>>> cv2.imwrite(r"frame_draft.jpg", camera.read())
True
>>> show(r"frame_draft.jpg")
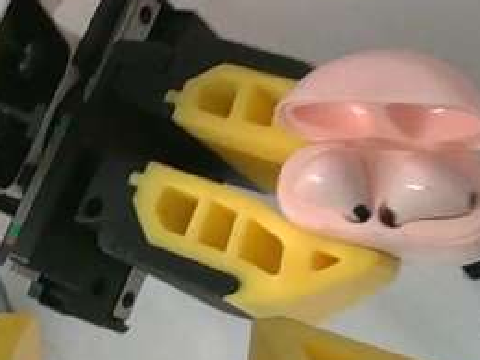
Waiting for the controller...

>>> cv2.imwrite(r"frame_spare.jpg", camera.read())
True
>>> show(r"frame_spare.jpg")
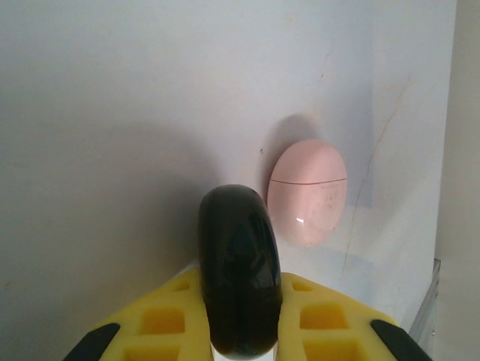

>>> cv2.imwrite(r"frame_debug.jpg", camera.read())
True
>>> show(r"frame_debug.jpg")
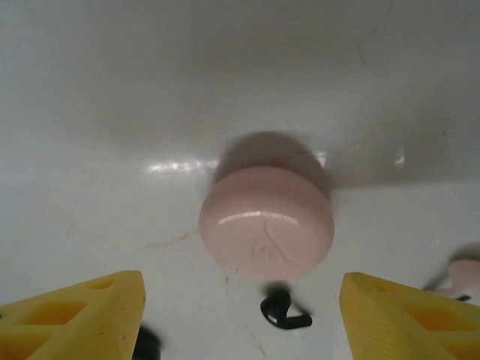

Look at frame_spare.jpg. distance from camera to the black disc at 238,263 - 6.6 centimetres
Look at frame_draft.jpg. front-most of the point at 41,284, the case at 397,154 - The case at 397,154
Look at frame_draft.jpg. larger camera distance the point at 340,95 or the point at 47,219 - The point at 47,219
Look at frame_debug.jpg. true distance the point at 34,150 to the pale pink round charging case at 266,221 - 10.1 centimetres
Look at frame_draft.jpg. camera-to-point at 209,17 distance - 50.2 centimetres
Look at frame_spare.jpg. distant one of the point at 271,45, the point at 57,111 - The point at 271,45
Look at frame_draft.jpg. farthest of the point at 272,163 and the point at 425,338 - The point at 425,338
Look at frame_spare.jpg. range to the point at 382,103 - 22.0 centimetres
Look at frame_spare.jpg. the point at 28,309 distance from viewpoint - 7.0 centimetres
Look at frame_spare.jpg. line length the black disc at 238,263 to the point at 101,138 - 4.8 centimetres
